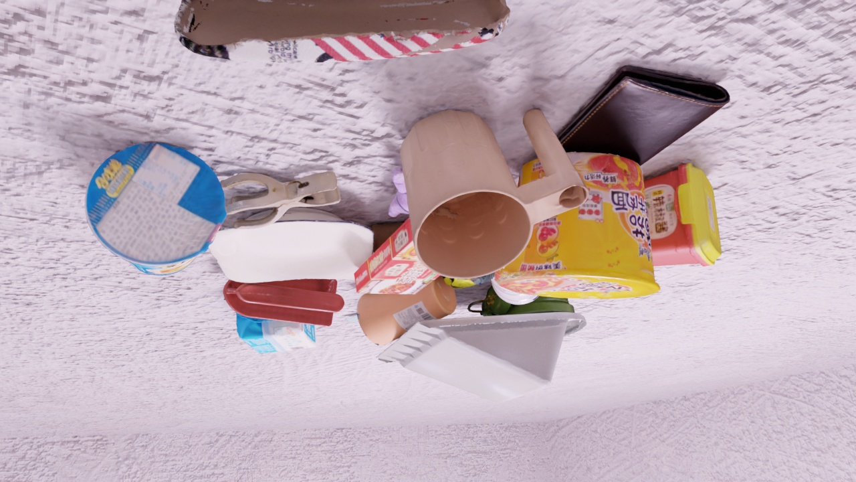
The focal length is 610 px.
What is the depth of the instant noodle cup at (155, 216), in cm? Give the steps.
Edges: (85, 208), (225, 208)
Real size across the line of sight ~ 11.7 cm
Size in pixels = 225 - 85 = 140 px
Depth = focal length * real size / size in pixels = 610 * 11.7 / 140 = 51.0 cm
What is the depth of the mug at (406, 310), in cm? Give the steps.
Edges: (358, 322), (456, 300)
Real size across the line of sight ~ 13.7 cm
Size in pixels = sqrt((456 - 358)**2 + (322 - 300)**2) = 100 px
Depth = focal length * real size / size in pixels = 610 * 13.7 / 100 = 83.6 cm
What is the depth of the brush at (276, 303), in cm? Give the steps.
Edges: (225, 300), (344, 301)
Real size across the line of sight ~ 14.6 cm
Size in pixels = sqrt((344 - 225)**2 + (301 - 300)**2) = 119 px
Depth = focal length * real size / size in pixels = 610 * 14.6 / 119 = 74.8 cm
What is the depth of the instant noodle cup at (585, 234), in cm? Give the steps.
Edges: (494, 277), (654, 277)
Real size across the line of sight ~ 14.3 cm
Size in pixels = 654 - 494 = 160 px
Depth = focal length * real size / size in pixels = 610 * 14.3 / 160 = 54.5 cm
